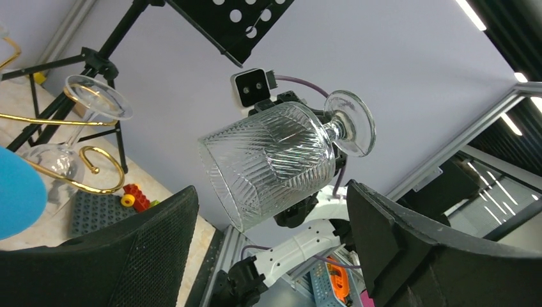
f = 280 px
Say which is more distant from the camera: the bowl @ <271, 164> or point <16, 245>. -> Probably point <16, 245>.
